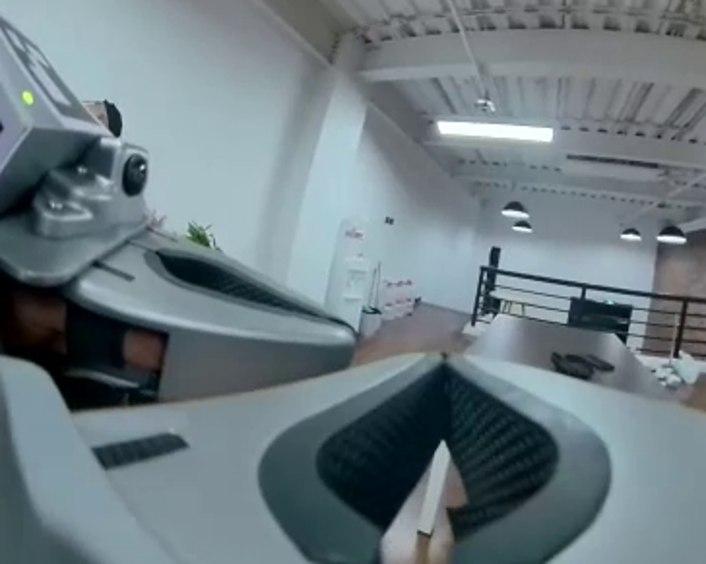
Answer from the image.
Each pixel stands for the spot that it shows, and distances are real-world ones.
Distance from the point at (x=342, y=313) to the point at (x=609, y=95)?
Approx. 373 cm
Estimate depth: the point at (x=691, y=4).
Approx. 44 cm
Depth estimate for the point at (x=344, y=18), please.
Approx. 207 cm
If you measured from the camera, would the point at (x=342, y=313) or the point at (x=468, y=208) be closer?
The point at (x=342, y=313)
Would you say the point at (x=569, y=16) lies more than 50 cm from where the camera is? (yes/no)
Yes
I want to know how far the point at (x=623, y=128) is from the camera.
Approx. 223 cm
